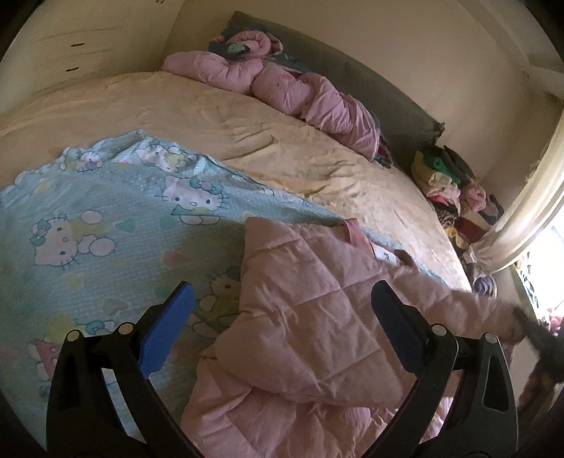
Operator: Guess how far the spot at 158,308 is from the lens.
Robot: I'd estimate 78 millimeters.
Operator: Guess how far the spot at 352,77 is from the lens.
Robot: I'd estimate 1408 millimeters.
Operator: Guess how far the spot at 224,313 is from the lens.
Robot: I'd estimate 217 millimeters.
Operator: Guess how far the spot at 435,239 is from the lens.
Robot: I'd estimate 798 millimeters.
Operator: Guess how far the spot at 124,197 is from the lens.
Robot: I'd estimate 250 millimeters.
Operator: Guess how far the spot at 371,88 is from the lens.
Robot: I'd estimate 1428 millimeters.
